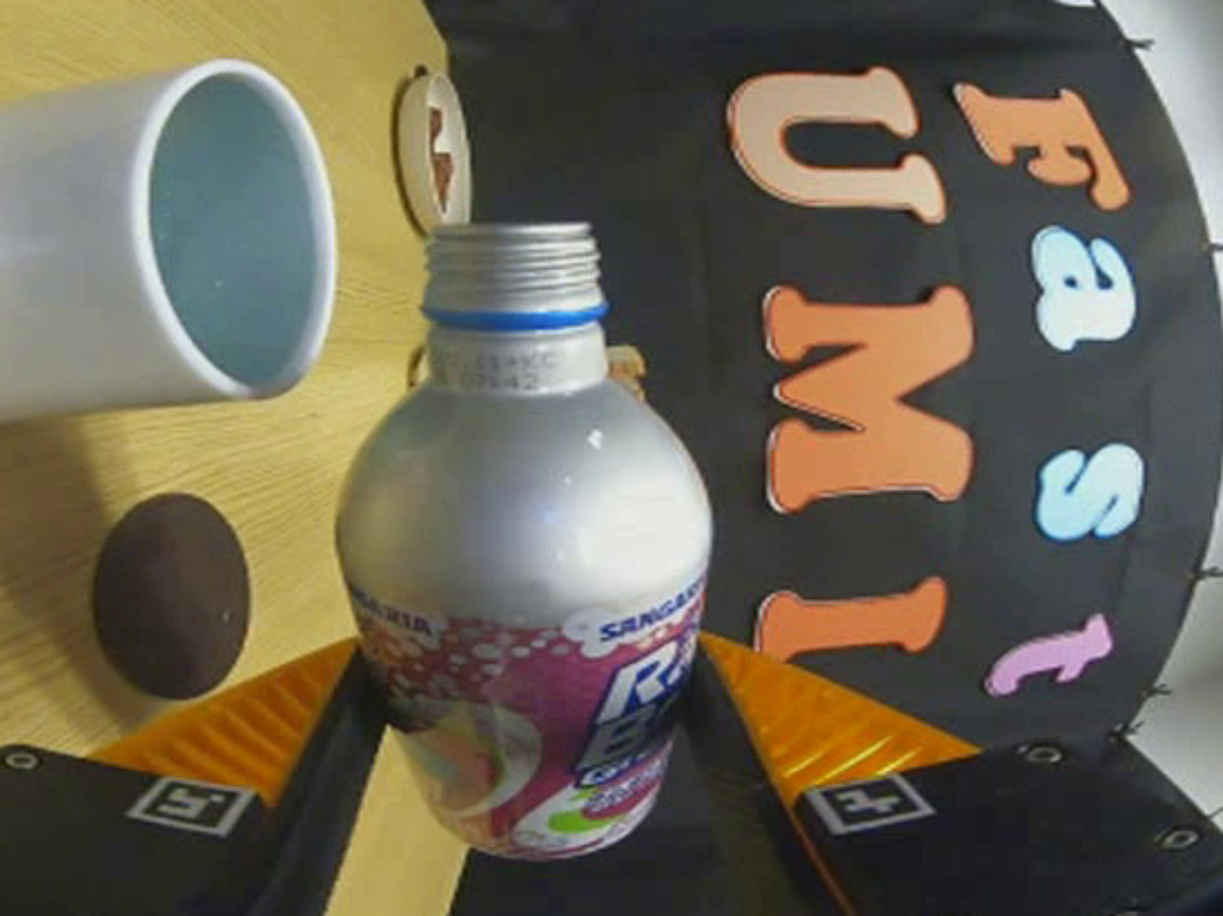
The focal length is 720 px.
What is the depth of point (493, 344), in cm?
10.7
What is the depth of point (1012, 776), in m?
0.063
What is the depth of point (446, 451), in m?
0.107
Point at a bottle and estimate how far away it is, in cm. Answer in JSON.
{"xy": [520, 513], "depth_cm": 10.2}
